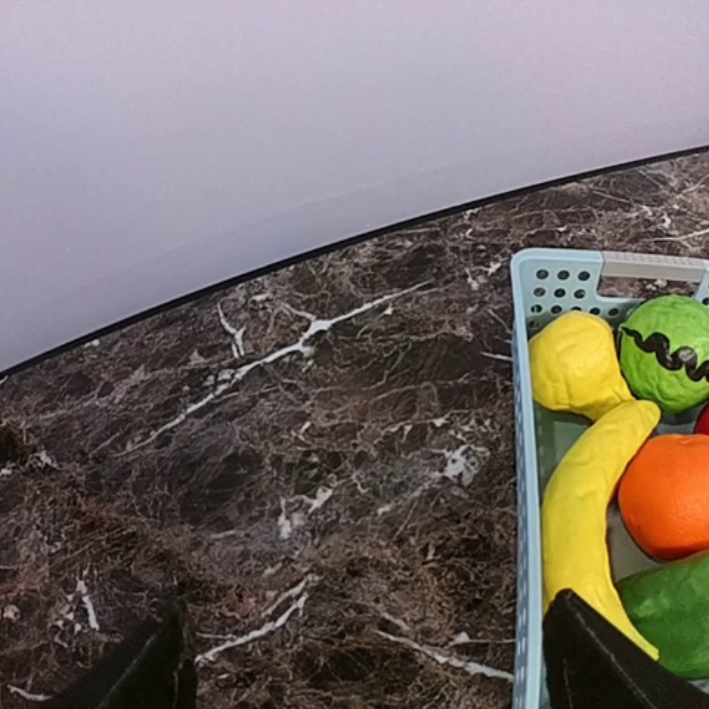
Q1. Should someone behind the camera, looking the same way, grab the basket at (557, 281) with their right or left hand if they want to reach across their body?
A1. left

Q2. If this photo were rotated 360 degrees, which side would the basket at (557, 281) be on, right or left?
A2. right

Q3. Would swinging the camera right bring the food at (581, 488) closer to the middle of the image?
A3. yes

